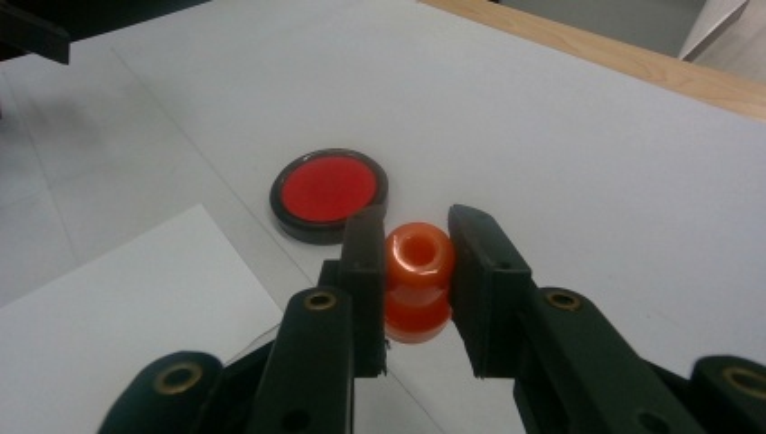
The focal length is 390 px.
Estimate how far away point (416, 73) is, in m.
0.339
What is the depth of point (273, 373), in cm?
5.3
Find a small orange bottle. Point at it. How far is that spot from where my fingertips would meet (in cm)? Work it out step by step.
Where the fingertips would meet: at (413, 239), depth ~ 11.2 cm
Small orange bottle: at (418, 246), depth ~ 9.5 cm
Ahead = object depth - fingertip depth = 9.5 - 11.2 = -1.7 cm
Right of the fingertips ~ 0.0 cm
Down from the fingertips ~ 0.1 cm
Straight-line distance = sqrt(ahead**2 + right**2 + down**2) = sqrt((-1.7)**2 + 0.0**2 + 0.1**2) = 1.7 cm
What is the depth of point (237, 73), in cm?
35.6
